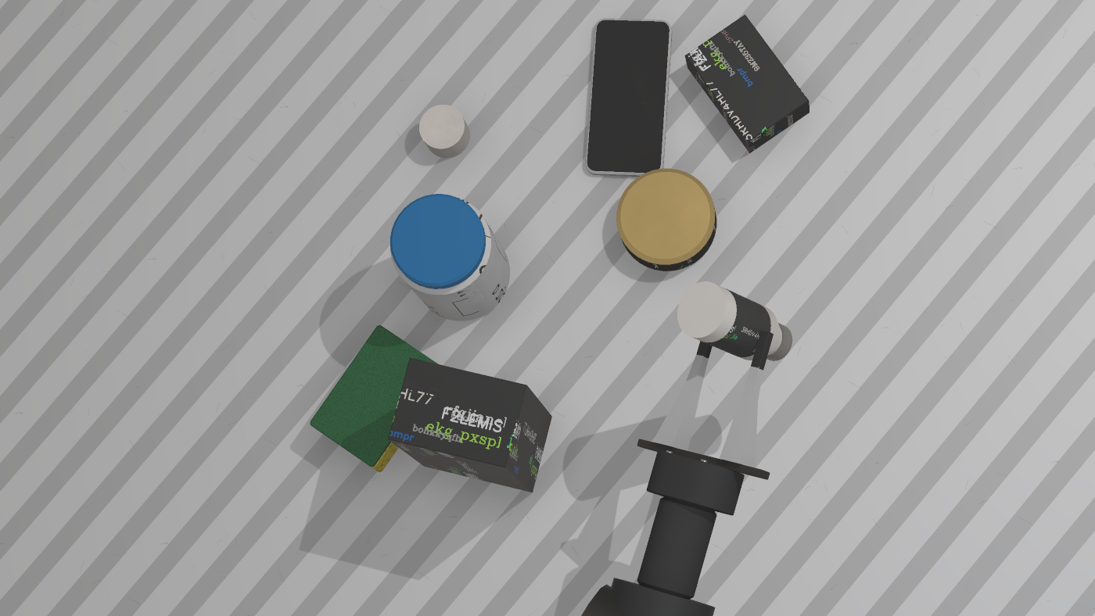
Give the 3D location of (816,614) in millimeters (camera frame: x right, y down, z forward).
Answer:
(224, 256, 1908)

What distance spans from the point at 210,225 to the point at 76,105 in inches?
6.81

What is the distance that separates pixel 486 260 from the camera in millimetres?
1879

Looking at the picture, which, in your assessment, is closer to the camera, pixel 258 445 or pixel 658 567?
pixel 658 567

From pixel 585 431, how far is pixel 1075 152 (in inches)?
19.01

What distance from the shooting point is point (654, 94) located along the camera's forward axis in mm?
2006

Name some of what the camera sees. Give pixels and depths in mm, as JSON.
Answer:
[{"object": "phone", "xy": [628, 97], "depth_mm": 2008}, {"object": "box", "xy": [747, 84], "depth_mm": 1967}]

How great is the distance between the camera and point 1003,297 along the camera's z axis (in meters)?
1.941

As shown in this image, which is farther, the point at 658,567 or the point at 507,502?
the point at 507,502

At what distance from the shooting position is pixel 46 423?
2.024 meters

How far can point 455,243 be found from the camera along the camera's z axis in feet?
6.122

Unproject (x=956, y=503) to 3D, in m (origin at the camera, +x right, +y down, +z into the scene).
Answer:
(0.342, 0.164, 1.912)

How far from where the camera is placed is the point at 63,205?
206.2 cm

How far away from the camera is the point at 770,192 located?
6.510 feet

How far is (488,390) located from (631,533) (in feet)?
0.711

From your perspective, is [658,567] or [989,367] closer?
[658,567]

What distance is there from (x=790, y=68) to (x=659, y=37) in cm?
11.8

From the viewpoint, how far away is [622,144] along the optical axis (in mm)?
2001
